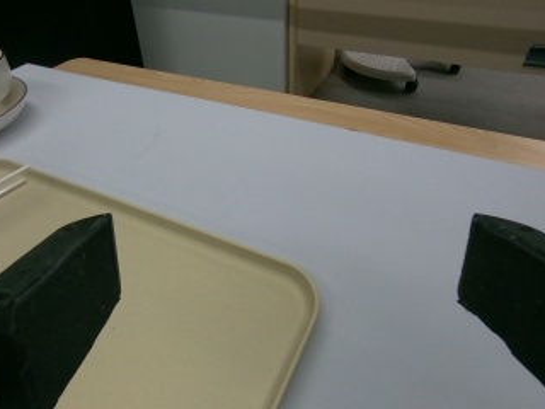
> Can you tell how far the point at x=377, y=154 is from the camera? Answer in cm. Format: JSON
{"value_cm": 38.6}
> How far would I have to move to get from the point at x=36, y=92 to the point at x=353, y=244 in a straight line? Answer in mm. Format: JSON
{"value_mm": 492}
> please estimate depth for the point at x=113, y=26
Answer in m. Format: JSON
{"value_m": 1.185}
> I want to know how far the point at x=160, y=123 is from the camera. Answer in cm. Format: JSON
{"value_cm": 43.9}
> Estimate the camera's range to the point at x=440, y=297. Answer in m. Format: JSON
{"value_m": 0.258}
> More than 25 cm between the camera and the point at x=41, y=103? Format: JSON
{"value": true}
